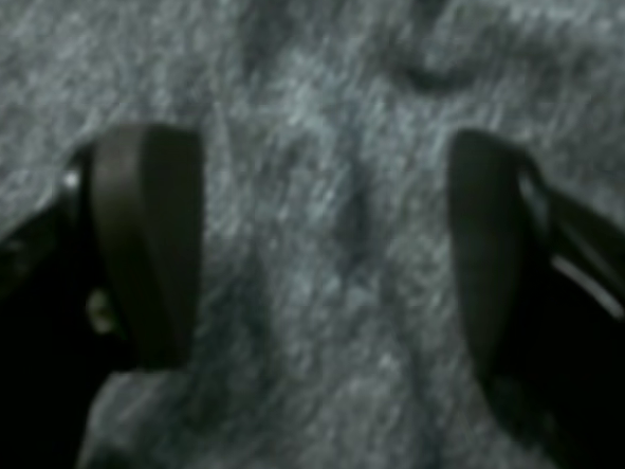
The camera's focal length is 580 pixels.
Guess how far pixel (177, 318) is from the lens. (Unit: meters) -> 0.09
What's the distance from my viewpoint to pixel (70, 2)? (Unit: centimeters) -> 15
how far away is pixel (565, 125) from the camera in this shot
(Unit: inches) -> 4
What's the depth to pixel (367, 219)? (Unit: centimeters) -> 11
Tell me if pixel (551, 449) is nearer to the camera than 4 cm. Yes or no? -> no
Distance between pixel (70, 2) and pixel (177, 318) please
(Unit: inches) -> 4
